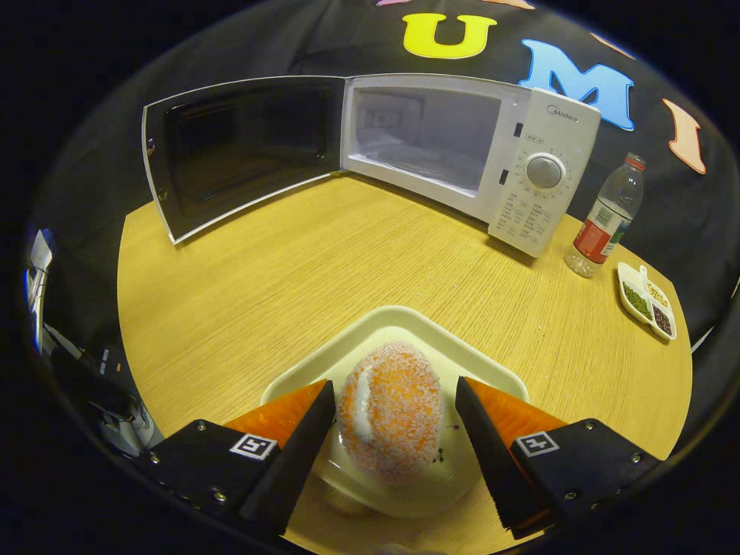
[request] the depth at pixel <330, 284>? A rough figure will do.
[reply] Pixel <330, 284> is at a depth of 23 centimeters.
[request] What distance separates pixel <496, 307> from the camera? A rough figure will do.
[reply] From the viewpoint of this photo, pixel <496, 307> is 22 centimeters away.
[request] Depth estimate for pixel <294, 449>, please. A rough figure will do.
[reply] The distance from the camera to pixel <294, 449> is 7 centimeters.
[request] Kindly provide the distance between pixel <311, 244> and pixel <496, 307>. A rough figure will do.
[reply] Measured point to point, pixel <311, 244> and pixel <496, 307> are 21 centimeters apart.
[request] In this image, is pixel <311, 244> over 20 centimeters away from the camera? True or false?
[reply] True
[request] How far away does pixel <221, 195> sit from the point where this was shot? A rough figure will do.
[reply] The depth of pixel <221, 195> is 28 centimeters.
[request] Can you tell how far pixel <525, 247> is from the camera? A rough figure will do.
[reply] Measured from the camera, pixel <525, 247> is 26 centimeters away.
